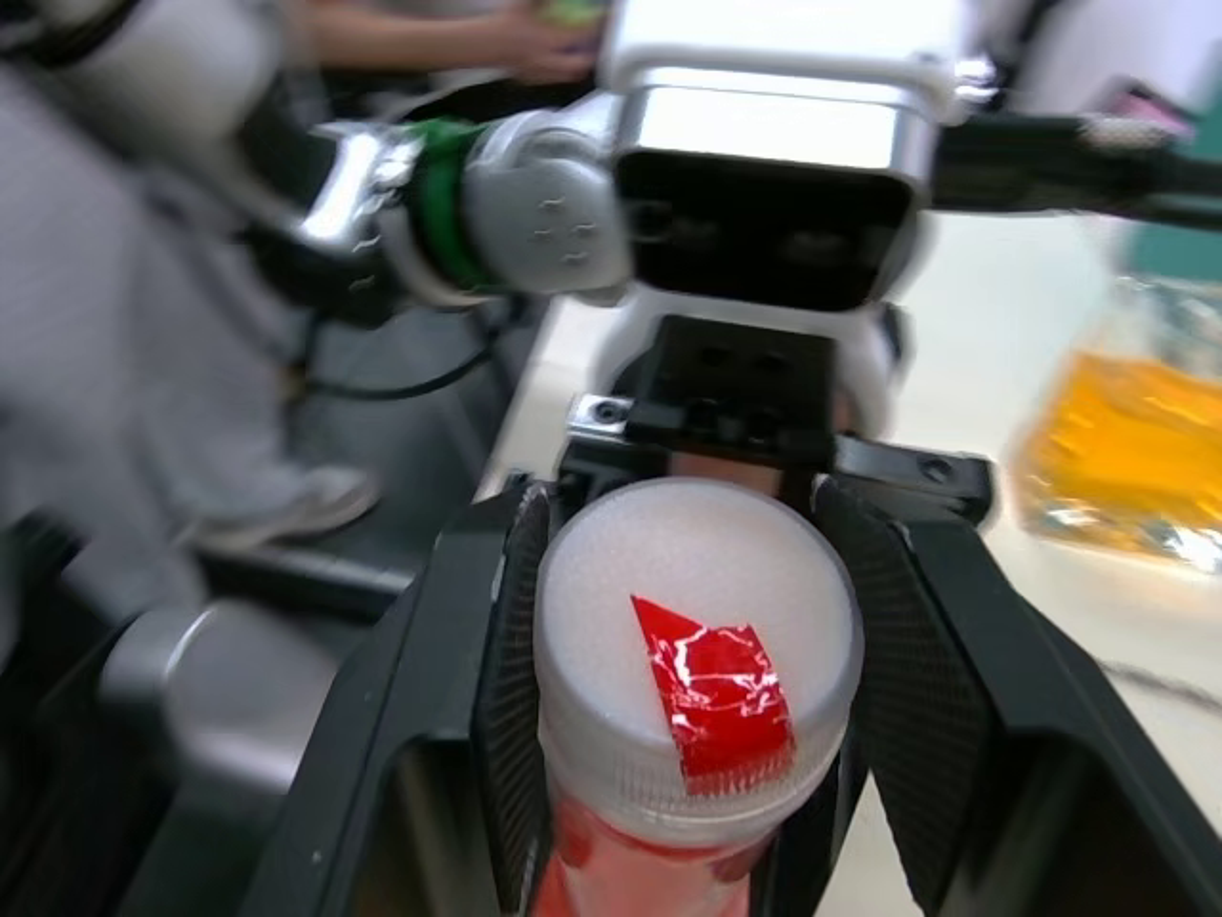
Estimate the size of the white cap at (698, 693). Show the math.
Actual size ~ 4.2 cm
Opposite edges: (698, 480), (698, 845)
Size in the image = 845 - 480 = 365 px
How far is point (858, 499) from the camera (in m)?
0.098
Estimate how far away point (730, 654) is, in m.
0.077
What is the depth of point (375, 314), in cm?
29.0
